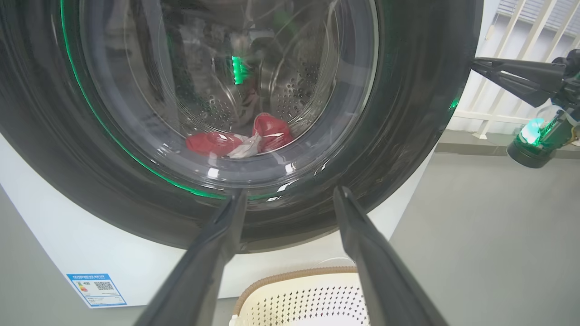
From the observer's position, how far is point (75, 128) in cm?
22.3

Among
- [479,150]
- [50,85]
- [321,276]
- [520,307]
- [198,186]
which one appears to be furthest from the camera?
[479,150]

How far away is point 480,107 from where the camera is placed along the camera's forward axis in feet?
4.726

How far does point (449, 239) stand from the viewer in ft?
2.465

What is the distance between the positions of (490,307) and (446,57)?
666mm

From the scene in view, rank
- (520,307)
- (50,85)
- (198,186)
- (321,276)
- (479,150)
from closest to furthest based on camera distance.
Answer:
1. (50,85)
2. (198,186)
3. (321,276)
4. (520,307)
5. (479,150)

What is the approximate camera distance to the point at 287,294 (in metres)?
0.422

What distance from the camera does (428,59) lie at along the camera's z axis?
0.229 metres

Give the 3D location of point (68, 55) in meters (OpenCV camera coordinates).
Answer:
(-0.220, -0.121, 0.202)

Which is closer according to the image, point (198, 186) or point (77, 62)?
point (77, 62)

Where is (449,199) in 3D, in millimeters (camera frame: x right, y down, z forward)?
(712, 104, 972)

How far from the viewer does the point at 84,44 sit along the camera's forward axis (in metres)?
0.211

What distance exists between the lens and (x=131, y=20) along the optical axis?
9.35 inches

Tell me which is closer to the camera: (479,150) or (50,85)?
(50,85)

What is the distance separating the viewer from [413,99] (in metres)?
0.252

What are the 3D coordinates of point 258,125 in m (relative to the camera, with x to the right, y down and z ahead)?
(-0.058, -0.091, 0.393)

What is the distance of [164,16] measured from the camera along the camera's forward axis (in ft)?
0.851

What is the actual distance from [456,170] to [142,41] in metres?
1.489

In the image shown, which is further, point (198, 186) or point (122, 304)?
point (122, 304)

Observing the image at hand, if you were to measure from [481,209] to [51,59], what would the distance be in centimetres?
131.2

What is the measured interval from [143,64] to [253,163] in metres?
0.201

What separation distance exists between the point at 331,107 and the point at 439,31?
154 mm

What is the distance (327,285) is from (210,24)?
48.3 centimetres
